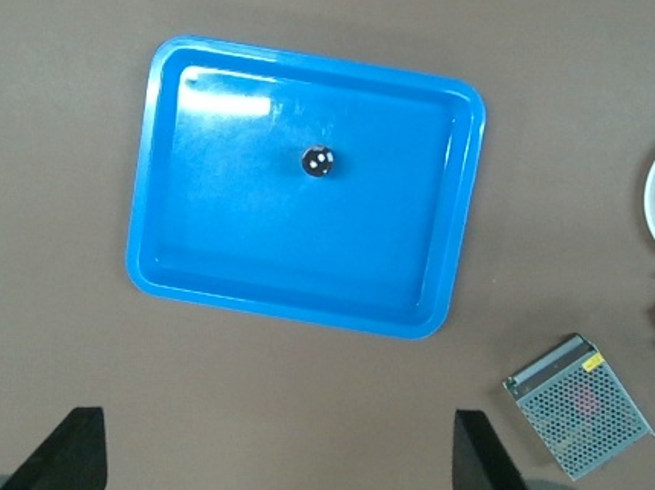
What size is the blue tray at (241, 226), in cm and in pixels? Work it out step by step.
Real span ≈ 33.5 cm
Edge pixels: (137, 159), (465, 215)
Span in the image = √((465 - 137)² + (215 - 159)²) = 333 px
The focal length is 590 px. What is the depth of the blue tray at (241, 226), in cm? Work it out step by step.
Distance = focal length · real span / span in the image = 590 · 33.5 / 333 = 59.4 cm
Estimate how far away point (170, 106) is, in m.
0.604
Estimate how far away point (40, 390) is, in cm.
65.2
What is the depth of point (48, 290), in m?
0.638
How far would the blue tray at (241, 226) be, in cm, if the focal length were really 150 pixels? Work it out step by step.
Distance = focal length · real span / span in the image = 150 · 33.5 / 333 = 15.1 cm
